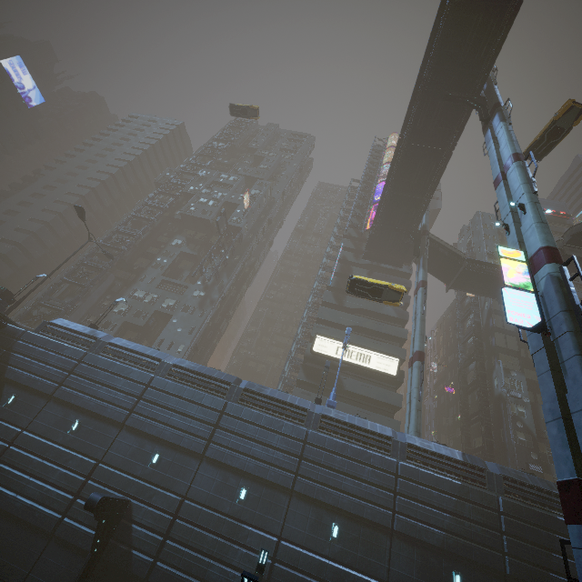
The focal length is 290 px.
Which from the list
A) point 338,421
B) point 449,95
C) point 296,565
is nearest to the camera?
point 296,565

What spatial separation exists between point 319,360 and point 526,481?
2071 centimetres

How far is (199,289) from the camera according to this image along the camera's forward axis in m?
45.0

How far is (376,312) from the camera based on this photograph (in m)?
40.2

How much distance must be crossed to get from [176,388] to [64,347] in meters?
10.1

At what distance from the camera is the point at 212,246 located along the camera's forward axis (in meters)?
47.5

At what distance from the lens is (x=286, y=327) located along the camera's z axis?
7006cm

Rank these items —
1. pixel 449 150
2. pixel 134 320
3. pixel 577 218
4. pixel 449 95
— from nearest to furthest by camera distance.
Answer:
pixel 449 95 < pixel 449 150 < pixel 134 320 < pixel 577 218

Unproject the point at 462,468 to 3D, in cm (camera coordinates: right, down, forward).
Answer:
(1120, 1162, 1902)

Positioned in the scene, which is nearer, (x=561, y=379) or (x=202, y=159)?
(x=561, y=379)

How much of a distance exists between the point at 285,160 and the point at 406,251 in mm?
42371

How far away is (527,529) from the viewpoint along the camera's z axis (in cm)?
1672

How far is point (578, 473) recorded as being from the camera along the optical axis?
8508 millimetres

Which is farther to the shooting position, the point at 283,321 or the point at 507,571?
the point at 283,321

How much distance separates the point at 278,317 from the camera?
71375mm

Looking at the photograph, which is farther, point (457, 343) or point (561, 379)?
point (457, 343)

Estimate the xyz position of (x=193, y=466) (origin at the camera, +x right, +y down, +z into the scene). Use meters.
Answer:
(-6.18, 11.06, 18.39)

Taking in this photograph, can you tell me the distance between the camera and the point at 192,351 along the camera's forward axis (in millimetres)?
40875

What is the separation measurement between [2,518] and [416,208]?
4463 centimetres

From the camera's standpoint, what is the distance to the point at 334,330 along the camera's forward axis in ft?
125

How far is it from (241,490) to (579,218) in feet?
305

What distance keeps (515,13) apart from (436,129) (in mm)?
9097

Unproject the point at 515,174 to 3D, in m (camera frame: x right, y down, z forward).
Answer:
(13.14, -6.85, 17.06)
